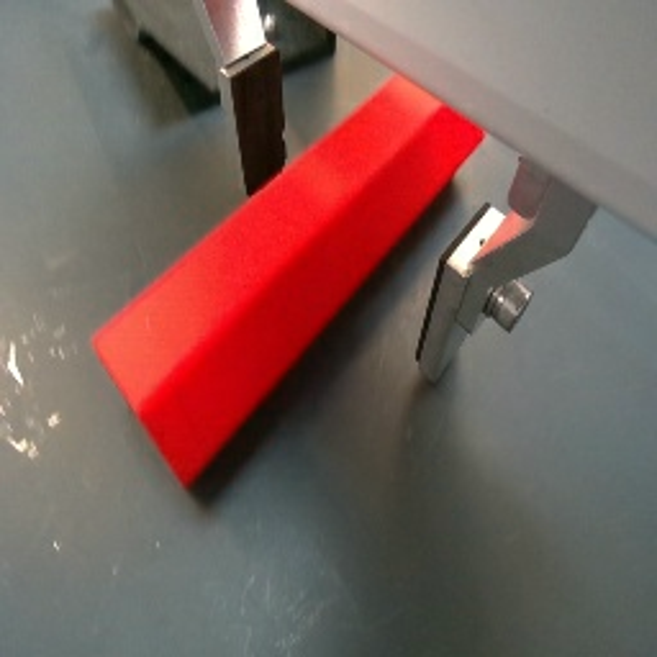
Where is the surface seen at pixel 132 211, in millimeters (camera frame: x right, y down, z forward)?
(-82, -38, 172)

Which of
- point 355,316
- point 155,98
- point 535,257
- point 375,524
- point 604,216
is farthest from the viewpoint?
point 155,98

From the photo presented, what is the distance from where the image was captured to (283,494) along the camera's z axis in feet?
0.383

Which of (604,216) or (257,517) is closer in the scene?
(257,517)

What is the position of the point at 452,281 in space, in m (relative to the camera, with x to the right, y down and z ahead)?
(0.037, -0.010, 0.111)

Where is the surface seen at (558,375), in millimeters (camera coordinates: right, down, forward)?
(79, 12, 133)

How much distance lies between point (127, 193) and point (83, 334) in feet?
0.190

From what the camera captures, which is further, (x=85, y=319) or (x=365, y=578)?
(x=85, y=319)

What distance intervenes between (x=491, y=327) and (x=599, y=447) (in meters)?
0.042

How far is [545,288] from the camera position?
0.492 ft

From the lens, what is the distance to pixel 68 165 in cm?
18.7

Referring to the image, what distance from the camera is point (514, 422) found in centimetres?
12.6

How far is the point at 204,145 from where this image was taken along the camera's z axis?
0.192 m

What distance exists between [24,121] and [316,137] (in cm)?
15.0

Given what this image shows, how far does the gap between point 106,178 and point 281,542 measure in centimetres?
14.8

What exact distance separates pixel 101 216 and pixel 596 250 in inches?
8.08

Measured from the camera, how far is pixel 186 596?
0.343 feet

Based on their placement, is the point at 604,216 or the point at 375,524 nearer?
the point at 375,524

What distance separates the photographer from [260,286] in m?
0.112

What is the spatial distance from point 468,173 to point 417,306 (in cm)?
6.6

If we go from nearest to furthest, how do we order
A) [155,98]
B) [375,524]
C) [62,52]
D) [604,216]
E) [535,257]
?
[535,257] → [375,524] → [604,216] → [155,98] → [62,52]

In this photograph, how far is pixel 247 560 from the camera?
109 mm

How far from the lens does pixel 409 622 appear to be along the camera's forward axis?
0.101 metres
